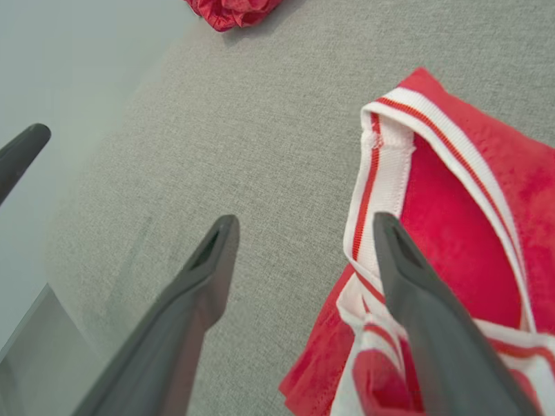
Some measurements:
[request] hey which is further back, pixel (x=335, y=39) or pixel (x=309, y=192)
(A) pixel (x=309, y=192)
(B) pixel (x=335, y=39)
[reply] B
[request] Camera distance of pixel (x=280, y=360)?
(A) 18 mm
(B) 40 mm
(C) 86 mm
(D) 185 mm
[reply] D
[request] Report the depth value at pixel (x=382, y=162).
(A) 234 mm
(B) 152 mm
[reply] B
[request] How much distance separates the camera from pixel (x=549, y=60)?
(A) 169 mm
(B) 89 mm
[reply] A
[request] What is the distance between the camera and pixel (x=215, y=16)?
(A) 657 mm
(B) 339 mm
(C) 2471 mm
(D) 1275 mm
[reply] B
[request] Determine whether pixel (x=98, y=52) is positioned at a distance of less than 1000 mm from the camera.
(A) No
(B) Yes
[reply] B
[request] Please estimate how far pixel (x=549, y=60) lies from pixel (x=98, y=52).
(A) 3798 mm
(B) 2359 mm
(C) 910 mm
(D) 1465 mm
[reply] C
